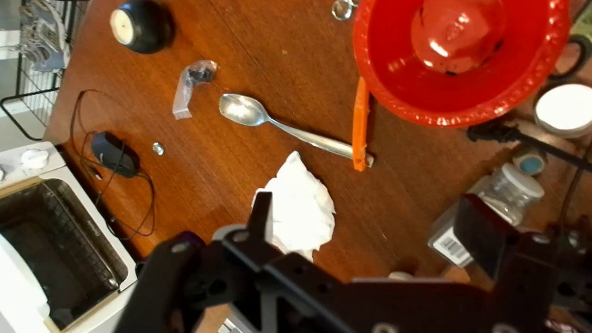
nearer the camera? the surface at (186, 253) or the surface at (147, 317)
The surface at (147, 317)

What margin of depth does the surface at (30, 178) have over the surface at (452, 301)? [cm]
Around 57.9 cm

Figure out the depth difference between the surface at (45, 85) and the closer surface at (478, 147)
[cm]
Around 136.7 cm

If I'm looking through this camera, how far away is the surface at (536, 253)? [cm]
Around 10.5 cm

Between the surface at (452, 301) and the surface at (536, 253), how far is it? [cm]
Around 3.9 cm

